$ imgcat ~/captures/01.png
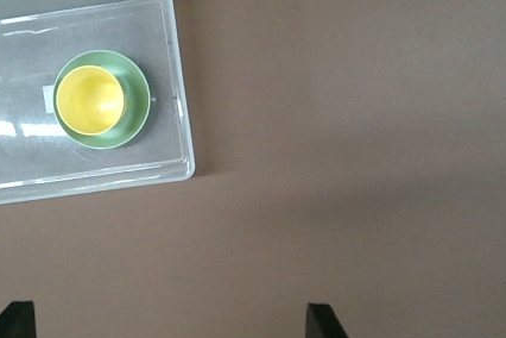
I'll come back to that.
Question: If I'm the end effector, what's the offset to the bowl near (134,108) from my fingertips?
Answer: left: 6.8 centimeters, up: 8.6 centimeters and forward: 39.9 centimeters

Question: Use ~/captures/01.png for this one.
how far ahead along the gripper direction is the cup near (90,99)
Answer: ~38.4 centimeters

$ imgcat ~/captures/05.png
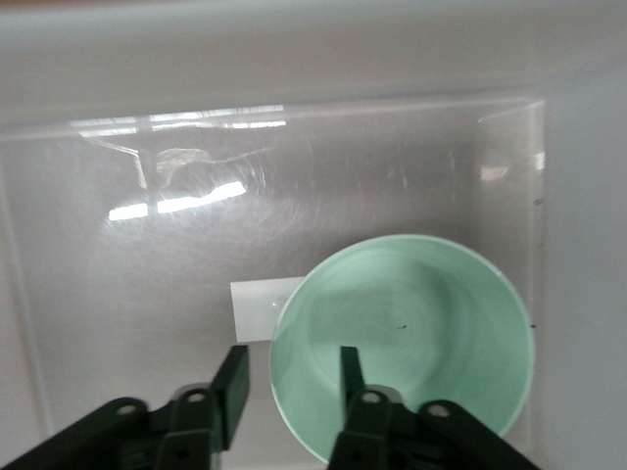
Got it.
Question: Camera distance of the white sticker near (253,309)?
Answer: ~21.3 centimeters

